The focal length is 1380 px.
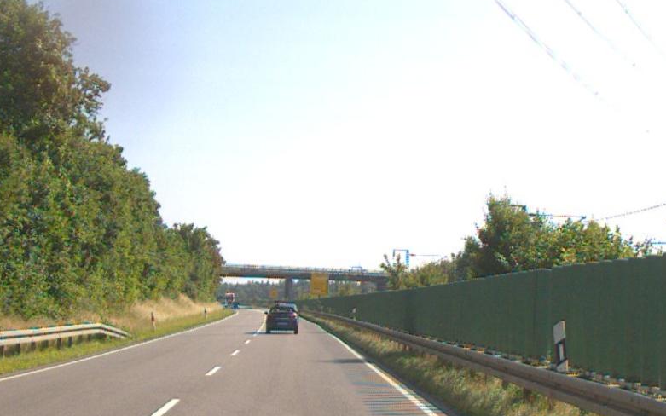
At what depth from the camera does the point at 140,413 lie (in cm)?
1852

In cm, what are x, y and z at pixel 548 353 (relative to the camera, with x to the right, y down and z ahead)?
(297, 191, 1884)

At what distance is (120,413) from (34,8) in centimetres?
4121

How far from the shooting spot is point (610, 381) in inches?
598

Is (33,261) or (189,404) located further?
(33,261)

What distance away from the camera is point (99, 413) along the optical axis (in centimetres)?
1846

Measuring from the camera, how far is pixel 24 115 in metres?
55.1

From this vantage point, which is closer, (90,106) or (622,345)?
(622,345)

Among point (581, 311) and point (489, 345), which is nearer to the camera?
point (581, 311)

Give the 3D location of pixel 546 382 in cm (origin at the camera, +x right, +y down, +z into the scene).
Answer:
(263, 204, 1684)

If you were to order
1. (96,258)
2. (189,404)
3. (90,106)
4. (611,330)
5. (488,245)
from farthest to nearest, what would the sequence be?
1. (96,258)
2. (90,106)
3. (488,245)
4. (189,404)
5. (611,330)

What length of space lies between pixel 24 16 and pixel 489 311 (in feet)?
123

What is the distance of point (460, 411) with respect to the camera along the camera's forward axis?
19.5 metres

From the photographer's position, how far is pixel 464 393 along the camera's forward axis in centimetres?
2161

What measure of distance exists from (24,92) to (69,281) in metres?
8.11

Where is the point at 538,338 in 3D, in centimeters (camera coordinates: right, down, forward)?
(284, 173, 1898)

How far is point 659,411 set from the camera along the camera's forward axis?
11.7m

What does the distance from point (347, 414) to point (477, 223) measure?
21829 mm

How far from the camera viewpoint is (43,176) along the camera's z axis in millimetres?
51159

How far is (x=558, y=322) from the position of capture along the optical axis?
17.7 meters

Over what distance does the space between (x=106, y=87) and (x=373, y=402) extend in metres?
41.5

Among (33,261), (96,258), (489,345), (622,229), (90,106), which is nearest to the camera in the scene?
(489,345)

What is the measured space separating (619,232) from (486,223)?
1224cm
